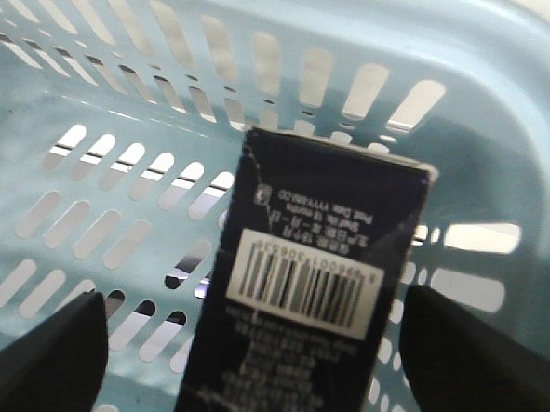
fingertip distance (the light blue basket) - 3 inches
